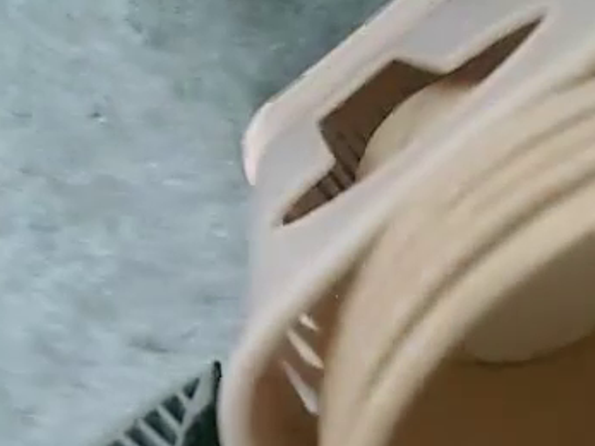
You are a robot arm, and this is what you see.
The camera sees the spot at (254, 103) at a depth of 22.2 cm.
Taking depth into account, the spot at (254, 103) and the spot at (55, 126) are 6.1 cm apart.
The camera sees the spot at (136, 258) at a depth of 23.7 cm.
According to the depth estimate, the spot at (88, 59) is 22.8 cm from the camera.
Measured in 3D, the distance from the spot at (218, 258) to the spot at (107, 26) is 7.3 cm.
